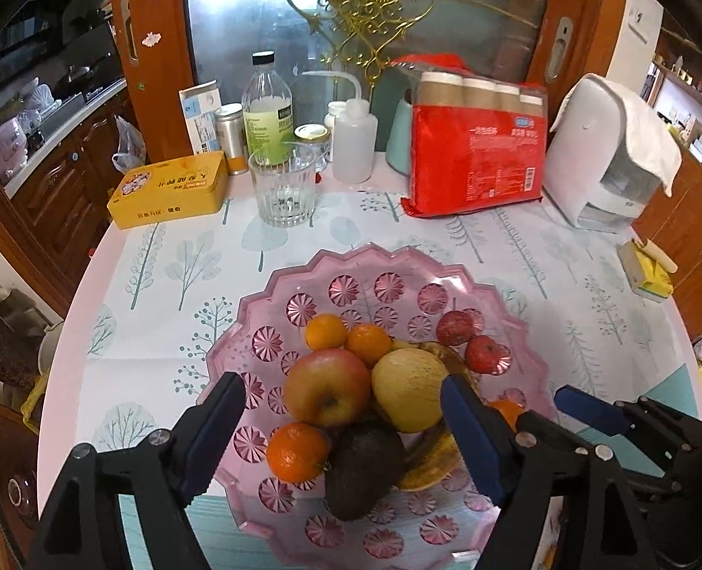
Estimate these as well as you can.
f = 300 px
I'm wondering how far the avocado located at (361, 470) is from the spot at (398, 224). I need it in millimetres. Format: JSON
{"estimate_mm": 314}

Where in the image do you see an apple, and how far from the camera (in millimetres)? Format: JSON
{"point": [327, 387], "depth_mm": 199}

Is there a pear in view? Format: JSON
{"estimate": true}

